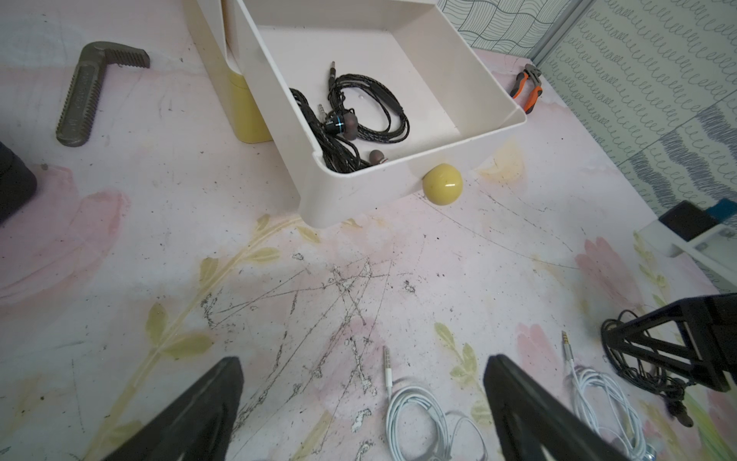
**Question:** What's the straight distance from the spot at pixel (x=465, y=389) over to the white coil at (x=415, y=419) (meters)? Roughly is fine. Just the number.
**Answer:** 0.06

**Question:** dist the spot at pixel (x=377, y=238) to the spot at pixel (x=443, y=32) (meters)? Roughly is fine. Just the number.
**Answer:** 0.20

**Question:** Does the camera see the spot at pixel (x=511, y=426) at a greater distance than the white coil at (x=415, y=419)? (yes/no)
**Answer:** no

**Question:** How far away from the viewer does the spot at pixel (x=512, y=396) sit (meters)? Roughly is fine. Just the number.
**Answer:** 0.08

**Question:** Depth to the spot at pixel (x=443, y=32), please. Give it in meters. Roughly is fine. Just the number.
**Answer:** 0.25

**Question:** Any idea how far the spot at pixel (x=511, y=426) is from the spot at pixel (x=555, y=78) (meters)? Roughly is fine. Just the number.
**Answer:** 0.87

